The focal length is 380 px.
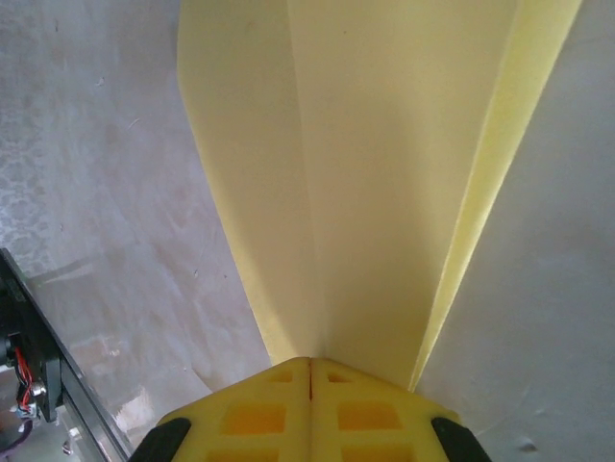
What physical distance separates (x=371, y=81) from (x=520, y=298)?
47mm

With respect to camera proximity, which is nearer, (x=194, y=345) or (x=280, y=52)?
(x=280, y=52)

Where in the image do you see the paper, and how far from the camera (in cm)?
(384, 174), 7.4 cm

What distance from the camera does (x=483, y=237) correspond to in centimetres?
6.3

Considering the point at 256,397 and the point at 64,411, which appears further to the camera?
the point at 64,411

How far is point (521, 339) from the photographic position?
0.062 metres

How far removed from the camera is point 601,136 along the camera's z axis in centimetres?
5.1

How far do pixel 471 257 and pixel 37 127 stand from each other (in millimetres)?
258

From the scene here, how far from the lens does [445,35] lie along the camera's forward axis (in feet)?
0.205

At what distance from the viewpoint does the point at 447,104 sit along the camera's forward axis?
0.064 metres

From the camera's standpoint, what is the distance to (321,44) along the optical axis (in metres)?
0.079

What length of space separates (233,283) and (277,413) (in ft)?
0.165

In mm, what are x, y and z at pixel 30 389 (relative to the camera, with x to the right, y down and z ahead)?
(-224, 124, 302)

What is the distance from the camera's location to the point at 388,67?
7.0 cm

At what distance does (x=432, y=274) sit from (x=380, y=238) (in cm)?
1.3

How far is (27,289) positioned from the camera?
0.314 meters

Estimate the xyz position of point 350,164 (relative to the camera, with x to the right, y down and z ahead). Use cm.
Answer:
(0.9, -1.5, 7.9)

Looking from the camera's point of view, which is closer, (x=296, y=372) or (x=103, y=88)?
(x=296, y=372)
